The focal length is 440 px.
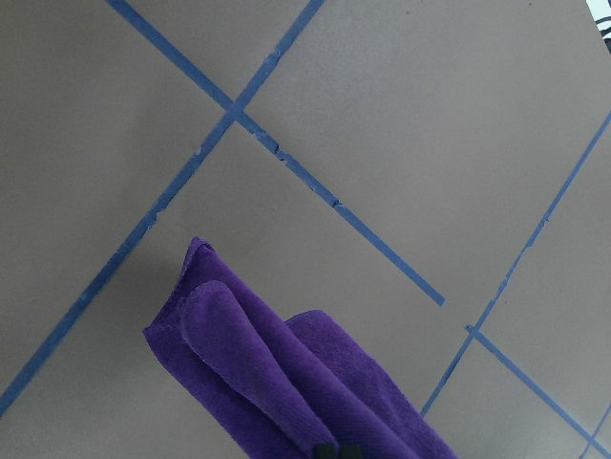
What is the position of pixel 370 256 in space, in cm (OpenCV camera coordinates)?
(6.7, 2.5, 45.6)

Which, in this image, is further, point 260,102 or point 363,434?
point 260,102

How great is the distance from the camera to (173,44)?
0.333 metres

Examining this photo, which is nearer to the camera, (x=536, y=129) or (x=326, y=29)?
(x=326, y=29)

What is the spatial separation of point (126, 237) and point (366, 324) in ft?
0.840

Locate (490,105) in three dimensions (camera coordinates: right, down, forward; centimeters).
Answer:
(20.6, -14.1, 49.6)

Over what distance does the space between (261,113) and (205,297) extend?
0.628 feet

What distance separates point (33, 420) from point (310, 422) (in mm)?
275

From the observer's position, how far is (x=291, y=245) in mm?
410

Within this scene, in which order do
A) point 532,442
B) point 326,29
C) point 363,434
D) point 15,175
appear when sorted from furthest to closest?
1. point 532,442
2. point 326,29
3. point 15,175
4. point 363,434

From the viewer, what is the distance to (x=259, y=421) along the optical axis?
186 mm

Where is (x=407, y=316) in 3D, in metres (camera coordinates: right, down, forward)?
(0.113, 0.094, 0.495)

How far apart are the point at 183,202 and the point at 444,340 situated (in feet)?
1.152

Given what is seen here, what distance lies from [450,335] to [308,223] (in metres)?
0.246

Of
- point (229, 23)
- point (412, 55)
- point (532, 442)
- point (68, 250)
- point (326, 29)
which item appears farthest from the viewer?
point (532, 442)

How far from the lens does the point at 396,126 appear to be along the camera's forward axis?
17.38 inches

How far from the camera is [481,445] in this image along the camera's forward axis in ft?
1.978

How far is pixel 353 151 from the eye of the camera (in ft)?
1.390

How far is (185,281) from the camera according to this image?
0.928ft

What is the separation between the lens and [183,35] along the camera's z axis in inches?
13.19

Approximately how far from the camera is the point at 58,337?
332 millimetres

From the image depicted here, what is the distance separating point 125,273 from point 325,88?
0.231 metres

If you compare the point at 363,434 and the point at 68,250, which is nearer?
the point at 363,434
